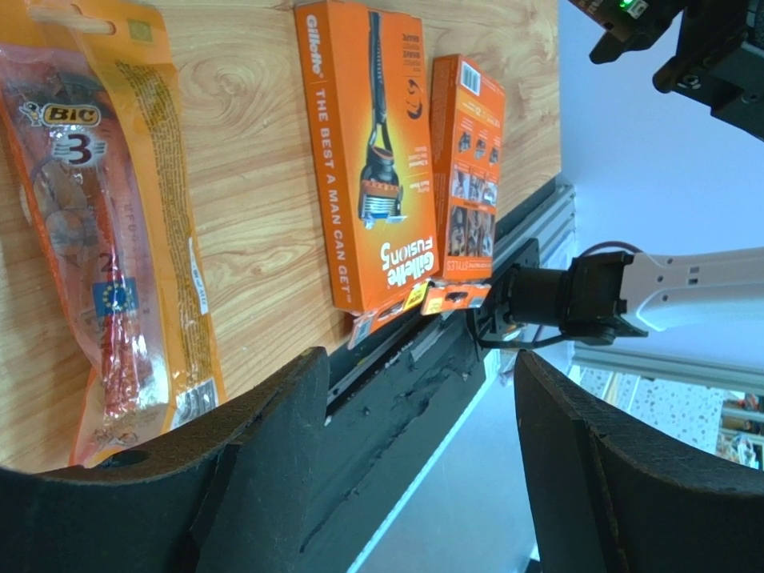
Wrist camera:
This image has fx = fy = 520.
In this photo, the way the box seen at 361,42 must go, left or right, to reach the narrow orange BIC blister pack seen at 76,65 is left.
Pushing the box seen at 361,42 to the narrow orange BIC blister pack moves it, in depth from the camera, closer
